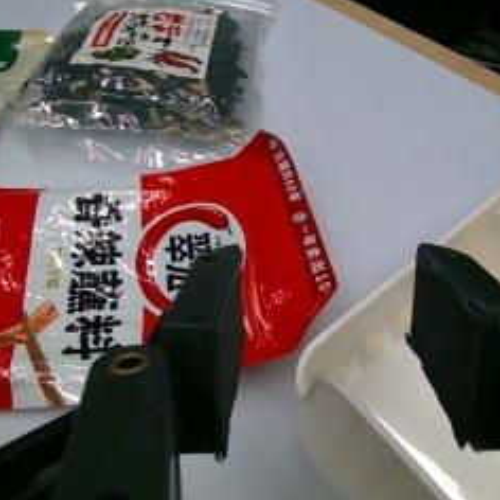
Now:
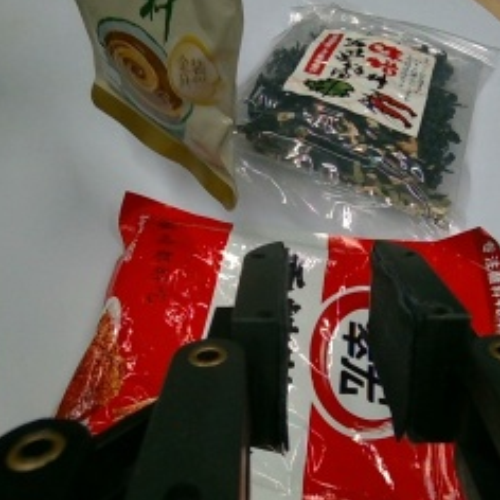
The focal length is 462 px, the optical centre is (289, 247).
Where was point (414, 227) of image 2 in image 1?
[215, 150]
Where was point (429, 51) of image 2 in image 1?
[211, 12]
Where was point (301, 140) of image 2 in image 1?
[97, 102]
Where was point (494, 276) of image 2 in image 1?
[283, 165]
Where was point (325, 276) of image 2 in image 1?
[141, 208]
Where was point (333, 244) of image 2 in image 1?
[146, 182]
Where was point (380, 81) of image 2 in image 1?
[165, 41]
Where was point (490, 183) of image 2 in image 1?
[283, 105]
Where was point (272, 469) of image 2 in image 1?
hidden
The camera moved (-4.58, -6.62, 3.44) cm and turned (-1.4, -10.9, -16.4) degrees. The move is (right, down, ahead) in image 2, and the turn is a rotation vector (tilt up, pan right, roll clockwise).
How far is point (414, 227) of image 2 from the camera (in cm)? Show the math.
Match in image 1: (215, 150)
Lens distortion: small
Corrected for the turn = (215, 150) rotated by (1.4, 10.9, 16.4) degrees = (334, 134)
Shift in y = 134 - 227 = -93 px
Pixels from centre = 134 - 247 = -113 px
Depth = (focal length * move down - pixels from centre * move ahead) / shift = (462 * (-6.62) - (-113) * 3.44) / (-93) = (-3058.44 - (-388.72)) / (-93) = -2669.72 / (-93) = 28.7 cm
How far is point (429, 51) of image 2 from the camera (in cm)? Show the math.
Match in image 1: (211, 12)
Lens distortion: small
Corrected for the turn = (211, 12) rotated by (1.4, 10.9, 16.4) degrees = (370, -2)
Shift in x = 370 - 429 = -59 px
Pixels from centre = 370 - 289 = 81 px
Depth = (focal length * move right - pixels from centre * move ahead) / shift = (462 * (-4.58) - 81 * 3.44) / (-59) = (-2115.96 - 278.64) / (-59) = -2394.6 / (-59) = 40.6 cm
